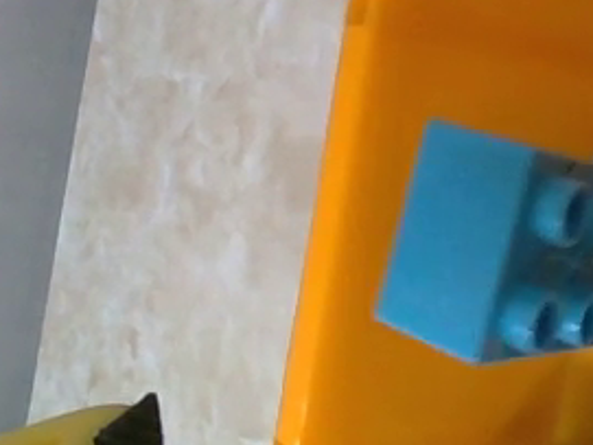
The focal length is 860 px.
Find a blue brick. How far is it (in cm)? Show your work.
Location: (524, 244)
Edges: (509, 358), (563, 159)
Size in the image = sqrt((563 - 509)^2 + (358 - 159)^2) = 206 px
True size: about 3.3 cm
Distance = focal length * true size / size in the image = 860 * 3.3 / 206 = 13.8 cm
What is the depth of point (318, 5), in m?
0.311
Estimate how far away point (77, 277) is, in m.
0.445
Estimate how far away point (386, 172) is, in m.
0.169
